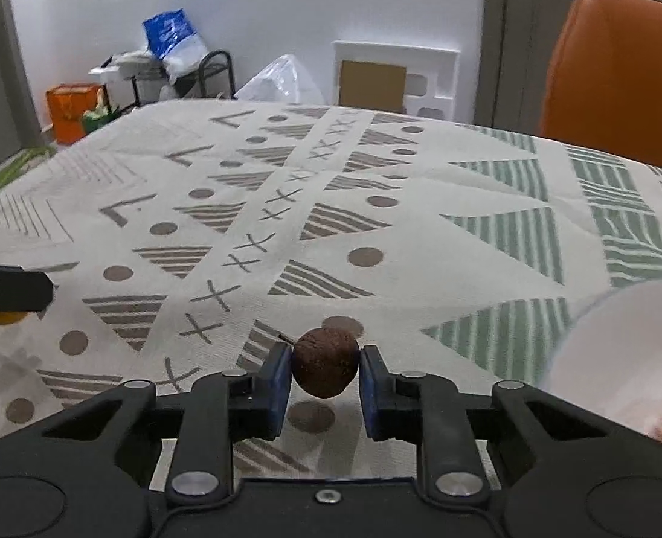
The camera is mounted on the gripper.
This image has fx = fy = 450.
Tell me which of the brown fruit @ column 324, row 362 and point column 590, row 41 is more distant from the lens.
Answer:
Point column 590, row 41 sits farther back.
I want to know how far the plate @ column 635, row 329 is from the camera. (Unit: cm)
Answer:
Approximately 15.7 centimetres.
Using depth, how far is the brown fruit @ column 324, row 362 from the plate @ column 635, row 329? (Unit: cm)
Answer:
I get 13.2 centimetres.
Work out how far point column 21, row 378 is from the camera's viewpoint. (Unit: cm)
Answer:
It's about 18.2 centimetres away.
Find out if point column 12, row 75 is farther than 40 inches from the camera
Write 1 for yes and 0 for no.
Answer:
1
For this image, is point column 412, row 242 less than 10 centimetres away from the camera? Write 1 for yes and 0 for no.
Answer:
0
